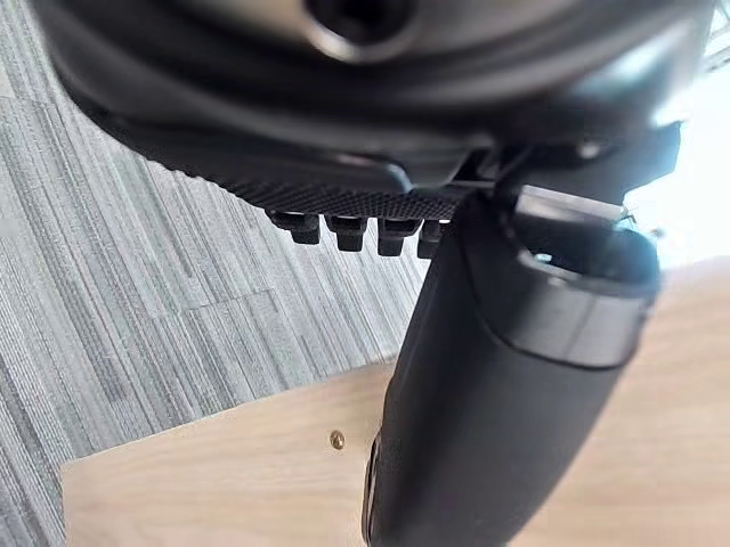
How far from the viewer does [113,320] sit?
2.167 feet

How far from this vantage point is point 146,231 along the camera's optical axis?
76.5 cm

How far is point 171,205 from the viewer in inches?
32.51

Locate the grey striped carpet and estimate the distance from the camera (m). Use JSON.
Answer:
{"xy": [137, 298], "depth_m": 0.707}

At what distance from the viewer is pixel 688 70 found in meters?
0.040

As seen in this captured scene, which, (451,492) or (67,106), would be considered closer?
(451,492)

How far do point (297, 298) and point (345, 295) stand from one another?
0.666 feet

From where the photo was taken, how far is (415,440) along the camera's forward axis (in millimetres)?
55

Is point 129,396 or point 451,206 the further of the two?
point 129,396

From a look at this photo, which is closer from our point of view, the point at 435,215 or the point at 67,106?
the point at 435,215

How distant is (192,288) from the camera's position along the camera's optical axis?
0.795 meters

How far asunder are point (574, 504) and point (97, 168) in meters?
0.982

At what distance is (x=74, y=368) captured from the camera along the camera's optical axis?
587 millimetres

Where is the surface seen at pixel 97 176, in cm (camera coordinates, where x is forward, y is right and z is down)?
(73.1, -60.6, -24.8)

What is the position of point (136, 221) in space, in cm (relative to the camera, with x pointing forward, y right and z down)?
(75.7, -53.9, -15.4)

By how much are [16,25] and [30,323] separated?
26.50 inches

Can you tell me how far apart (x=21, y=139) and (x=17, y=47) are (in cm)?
23.6

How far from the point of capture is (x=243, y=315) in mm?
865
